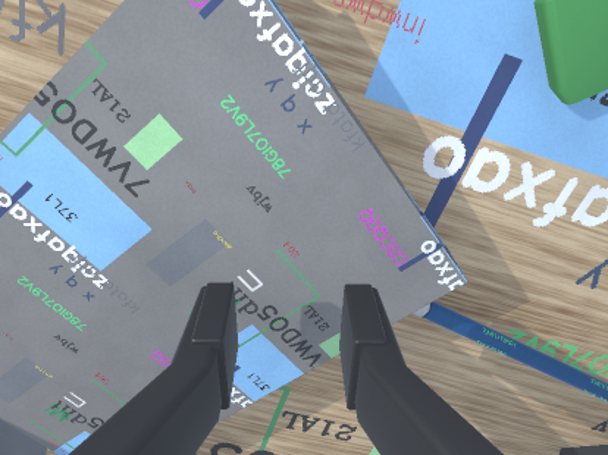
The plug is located 4 in from the end effector's fingertips.
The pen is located 5 in from the end effector's fingertips.
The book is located 2 in from the end effector's fingertips.
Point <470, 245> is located 3 in from the end effector's fingertips.
